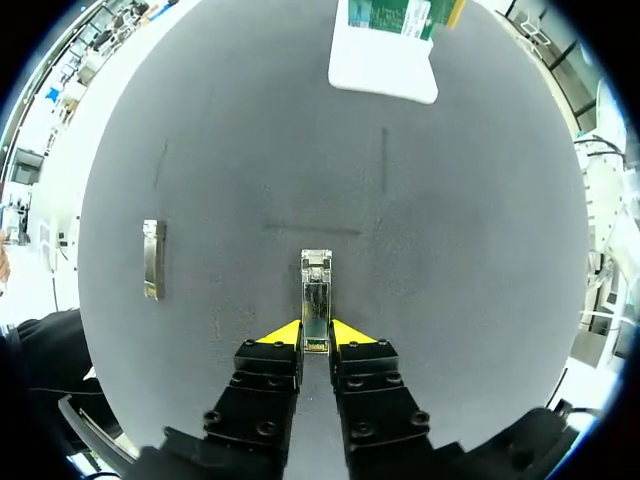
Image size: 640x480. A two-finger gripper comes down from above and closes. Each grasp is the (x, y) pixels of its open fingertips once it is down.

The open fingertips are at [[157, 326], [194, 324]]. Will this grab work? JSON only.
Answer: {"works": false, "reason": "misses"}

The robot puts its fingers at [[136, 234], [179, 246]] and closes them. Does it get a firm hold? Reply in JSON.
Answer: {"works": true}

